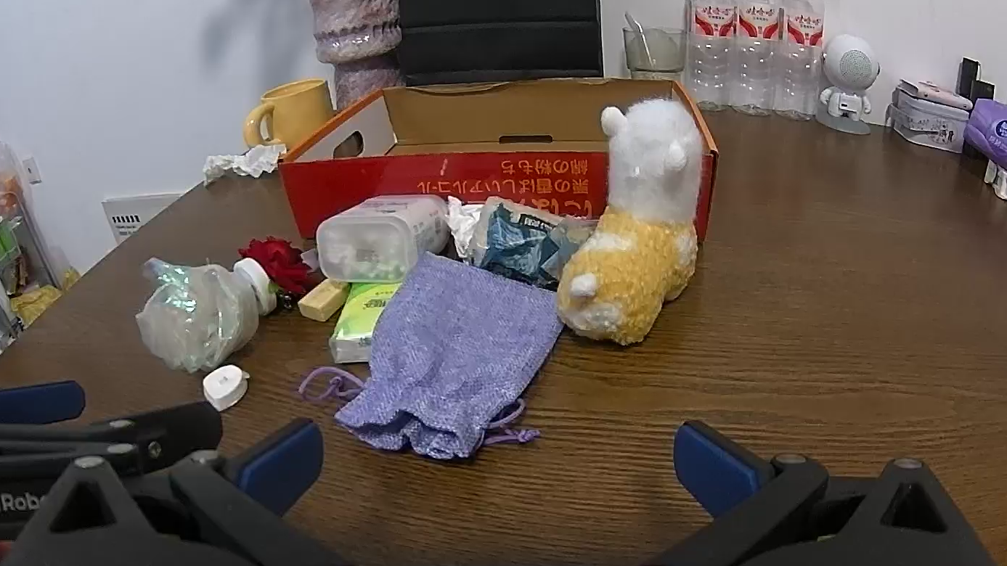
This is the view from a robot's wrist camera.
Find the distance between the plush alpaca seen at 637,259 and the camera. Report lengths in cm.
It's 27.3 cm away.
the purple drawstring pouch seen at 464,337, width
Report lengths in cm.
8.1 cm wide.
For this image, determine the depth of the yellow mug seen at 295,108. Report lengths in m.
Around 0.643 m.
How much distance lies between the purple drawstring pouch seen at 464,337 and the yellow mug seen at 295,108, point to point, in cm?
Just about 50.7 cm.
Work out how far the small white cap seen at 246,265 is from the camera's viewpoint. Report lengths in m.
Maybe 0.331 m.
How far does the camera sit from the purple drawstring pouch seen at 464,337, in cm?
It's 29.3 cm away.
